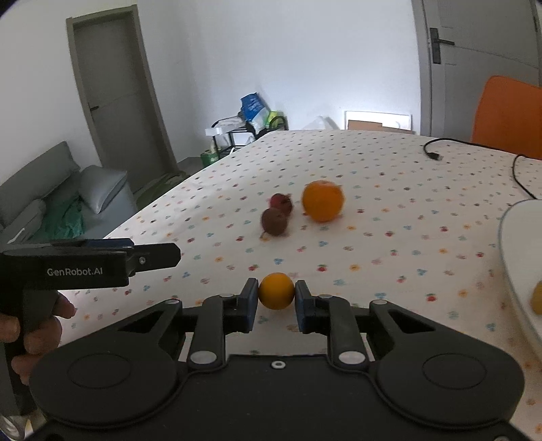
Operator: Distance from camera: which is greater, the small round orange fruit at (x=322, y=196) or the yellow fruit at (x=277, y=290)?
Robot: the small round orange fruit
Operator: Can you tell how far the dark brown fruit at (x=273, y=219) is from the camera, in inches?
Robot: 9.2 inches
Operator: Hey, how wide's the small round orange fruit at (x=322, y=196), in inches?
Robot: 1.6 inches
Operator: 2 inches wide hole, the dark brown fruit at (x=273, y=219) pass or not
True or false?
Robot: true
